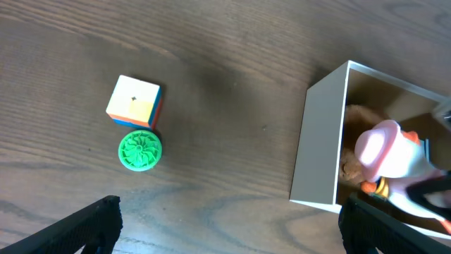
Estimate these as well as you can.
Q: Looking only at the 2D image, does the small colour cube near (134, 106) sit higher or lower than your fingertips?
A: In the 2D image, the small colour cube near (134, 106) appears higher than the fingertips.
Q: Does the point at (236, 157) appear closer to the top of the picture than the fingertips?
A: Yes.
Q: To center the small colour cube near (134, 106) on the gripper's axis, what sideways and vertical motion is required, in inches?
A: Move 4 in left and 1 in down.
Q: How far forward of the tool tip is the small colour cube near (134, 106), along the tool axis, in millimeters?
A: Estimated 182 mm.
